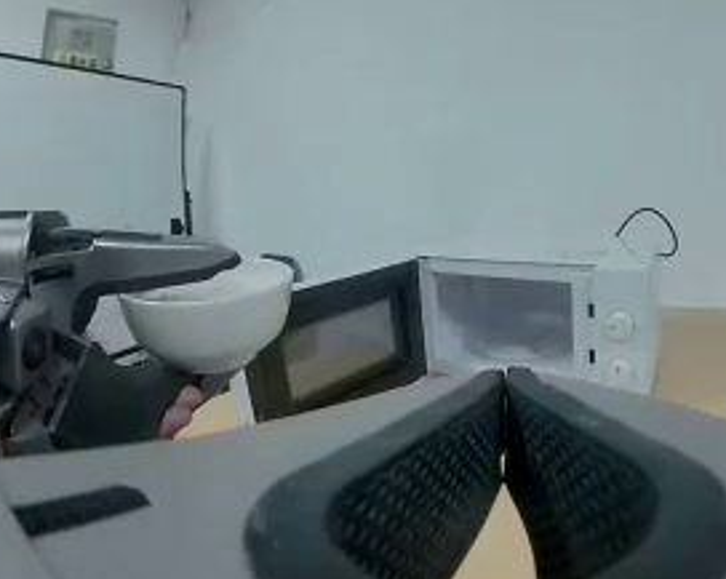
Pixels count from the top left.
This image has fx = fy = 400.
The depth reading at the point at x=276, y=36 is 67.2 in.
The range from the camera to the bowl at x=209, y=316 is 8.4 in.
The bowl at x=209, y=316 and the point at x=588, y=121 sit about 41.6 in from each other.
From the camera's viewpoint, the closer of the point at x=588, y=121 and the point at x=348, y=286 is the point at x=348, y=286.
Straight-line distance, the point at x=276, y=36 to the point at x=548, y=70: 53.2 in.
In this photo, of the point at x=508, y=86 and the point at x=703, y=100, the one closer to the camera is the point at x=703, y=100.
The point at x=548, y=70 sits 36.7 in from the camera.
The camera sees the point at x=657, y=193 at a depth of 32.5 in.
